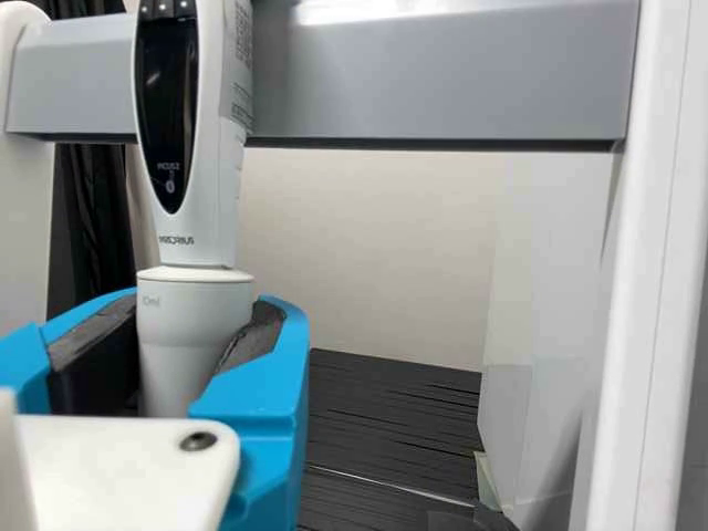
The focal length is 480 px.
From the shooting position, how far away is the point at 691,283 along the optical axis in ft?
0.410

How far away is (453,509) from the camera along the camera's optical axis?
447mm

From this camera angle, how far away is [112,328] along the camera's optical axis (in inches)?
4.12

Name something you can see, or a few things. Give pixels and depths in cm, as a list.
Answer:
- pipette (188, 166): 10.8 cm

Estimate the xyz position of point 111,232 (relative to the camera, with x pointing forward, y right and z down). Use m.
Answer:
(1.191, -0.593, -0.082)

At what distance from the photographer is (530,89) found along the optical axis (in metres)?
0.144

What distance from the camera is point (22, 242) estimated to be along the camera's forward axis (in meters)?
0.234

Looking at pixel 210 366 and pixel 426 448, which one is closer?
pixel 210 366

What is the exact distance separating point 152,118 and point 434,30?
0.307ft

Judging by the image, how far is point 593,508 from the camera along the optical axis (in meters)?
0.134

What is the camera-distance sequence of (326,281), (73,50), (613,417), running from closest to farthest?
(613,417)
(73,50)
(326,281)

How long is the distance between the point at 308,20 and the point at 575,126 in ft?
0.313

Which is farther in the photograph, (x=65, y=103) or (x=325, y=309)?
(x=325, y=309)

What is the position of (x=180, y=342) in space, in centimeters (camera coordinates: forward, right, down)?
(10.5, -3.8, 1.7)

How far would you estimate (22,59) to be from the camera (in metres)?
0.217

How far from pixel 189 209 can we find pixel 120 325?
3.0cm

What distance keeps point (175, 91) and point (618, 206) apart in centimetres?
11.9

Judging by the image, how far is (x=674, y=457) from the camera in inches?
4.94
